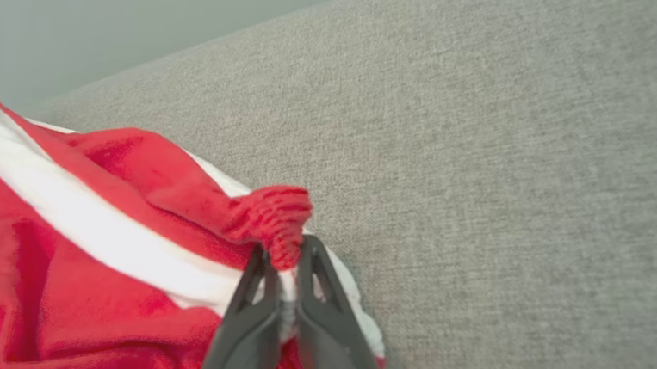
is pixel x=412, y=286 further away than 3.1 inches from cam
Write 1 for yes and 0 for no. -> 1
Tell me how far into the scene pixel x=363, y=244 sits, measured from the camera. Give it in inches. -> That's 5.1 inches.
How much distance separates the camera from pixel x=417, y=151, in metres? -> Approximately 0.144 metres.
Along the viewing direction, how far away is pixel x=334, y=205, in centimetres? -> About 14.1 centimetres.
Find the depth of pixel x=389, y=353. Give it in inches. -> Roughly 4.3 inches from the viewpoint.
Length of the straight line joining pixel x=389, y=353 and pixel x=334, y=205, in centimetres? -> It comes to 5.1 centimetres.
